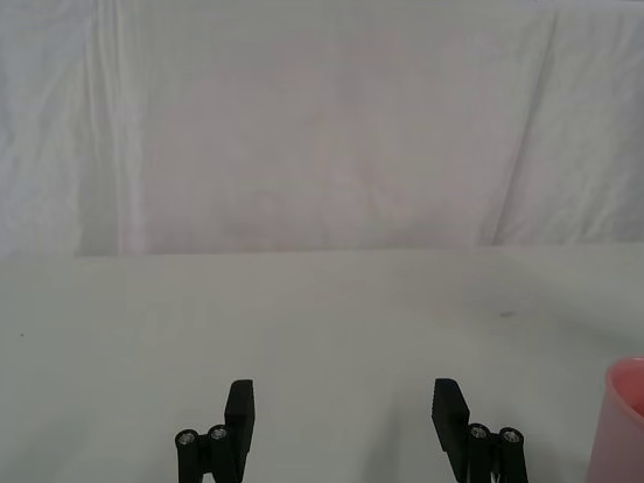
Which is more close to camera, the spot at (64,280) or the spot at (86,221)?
spot at (64,280)
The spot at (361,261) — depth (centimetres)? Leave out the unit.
56.7
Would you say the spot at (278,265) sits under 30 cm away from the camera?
No.
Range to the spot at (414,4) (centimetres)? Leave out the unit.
50.9
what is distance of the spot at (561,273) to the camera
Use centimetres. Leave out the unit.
56.3
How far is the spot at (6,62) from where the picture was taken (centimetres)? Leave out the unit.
48.0
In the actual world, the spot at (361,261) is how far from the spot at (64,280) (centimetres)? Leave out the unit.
33.5
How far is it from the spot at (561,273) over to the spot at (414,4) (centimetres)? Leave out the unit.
36.1
